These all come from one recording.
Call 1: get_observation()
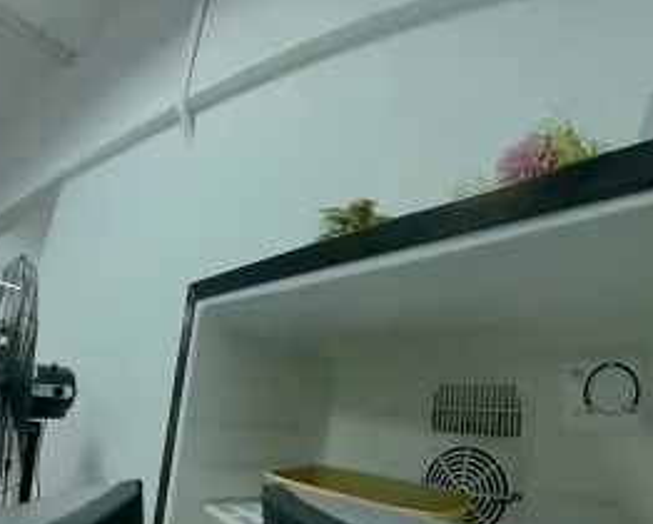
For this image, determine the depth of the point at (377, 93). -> 0.972 metres
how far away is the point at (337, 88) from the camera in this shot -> 1.040 metres
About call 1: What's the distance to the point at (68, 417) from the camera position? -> 1.043 metres
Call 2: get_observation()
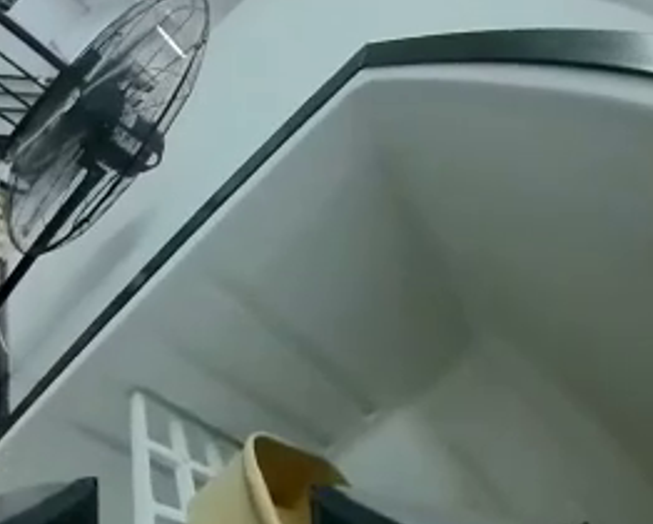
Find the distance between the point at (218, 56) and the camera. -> 1.403 metres
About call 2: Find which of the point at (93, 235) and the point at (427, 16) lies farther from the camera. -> The point at (93, 235)
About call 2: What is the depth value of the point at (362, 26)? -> 1.058 metres
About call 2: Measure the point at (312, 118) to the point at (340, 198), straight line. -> 0.039 metres
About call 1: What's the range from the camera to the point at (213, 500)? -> 0.307 metres
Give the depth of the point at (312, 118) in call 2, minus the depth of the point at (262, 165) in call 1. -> -0.882 metres
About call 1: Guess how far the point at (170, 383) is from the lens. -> 0.910 metres
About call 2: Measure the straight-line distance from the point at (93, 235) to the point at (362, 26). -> 1.102 metres
